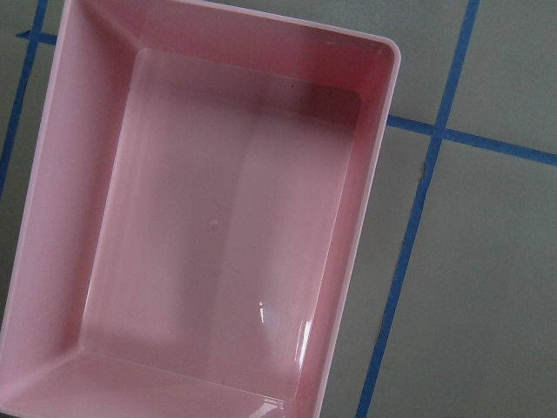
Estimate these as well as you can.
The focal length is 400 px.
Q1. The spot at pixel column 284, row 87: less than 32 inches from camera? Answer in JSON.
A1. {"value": true}

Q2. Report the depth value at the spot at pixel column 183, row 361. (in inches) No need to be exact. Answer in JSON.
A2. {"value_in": 16}

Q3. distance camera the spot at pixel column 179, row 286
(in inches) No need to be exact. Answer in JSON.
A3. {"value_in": 15}

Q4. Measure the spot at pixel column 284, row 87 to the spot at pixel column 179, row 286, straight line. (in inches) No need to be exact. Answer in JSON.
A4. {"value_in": 9}

